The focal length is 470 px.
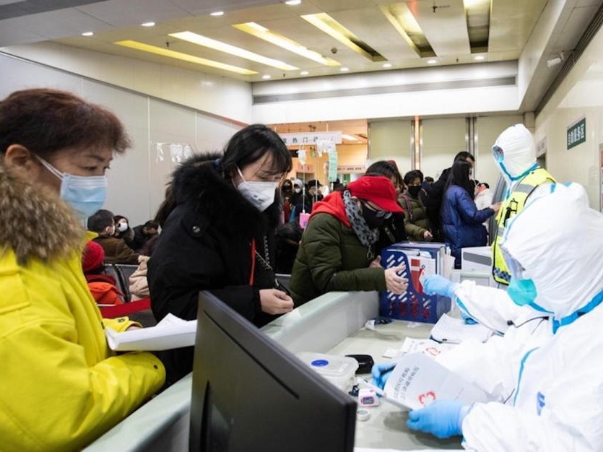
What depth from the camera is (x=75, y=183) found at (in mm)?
1048

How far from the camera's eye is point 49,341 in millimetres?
725

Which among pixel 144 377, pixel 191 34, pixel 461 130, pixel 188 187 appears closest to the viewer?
pixel 144 377

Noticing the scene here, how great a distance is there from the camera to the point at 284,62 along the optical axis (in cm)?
808

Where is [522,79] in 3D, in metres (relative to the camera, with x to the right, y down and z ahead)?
(3.44, -2.27, 7.30)

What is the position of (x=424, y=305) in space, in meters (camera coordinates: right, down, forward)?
(0.57, 0.37, 2.19)

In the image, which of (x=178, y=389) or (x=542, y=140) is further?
(x=542, y=140)

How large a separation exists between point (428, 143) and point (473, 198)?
16.7 feet

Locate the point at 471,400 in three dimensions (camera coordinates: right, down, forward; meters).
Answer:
(0.46, 0.47, 1.28)

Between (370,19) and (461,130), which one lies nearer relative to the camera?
(370,19)

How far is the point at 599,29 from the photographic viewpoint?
13.1 ft

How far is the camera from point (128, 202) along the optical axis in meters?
6.98

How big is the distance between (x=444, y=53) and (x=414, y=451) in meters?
7.57

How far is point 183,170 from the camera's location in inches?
62.2

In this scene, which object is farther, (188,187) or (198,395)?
(188,187)

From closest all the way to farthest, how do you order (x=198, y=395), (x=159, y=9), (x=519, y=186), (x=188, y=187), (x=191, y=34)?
(x=198, y=395) → (x=188, y=187) → (x=519, y=186) → (x=159, y=9) → (x=191, y=34)

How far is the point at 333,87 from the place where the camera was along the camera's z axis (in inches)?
360

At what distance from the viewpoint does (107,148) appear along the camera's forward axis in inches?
43.6

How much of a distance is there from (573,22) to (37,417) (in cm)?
506

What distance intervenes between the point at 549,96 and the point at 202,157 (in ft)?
21.6

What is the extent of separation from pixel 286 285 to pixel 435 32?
17.0ft

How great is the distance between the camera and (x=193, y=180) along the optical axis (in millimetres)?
1494

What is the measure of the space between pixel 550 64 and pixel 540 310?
523 centimetres
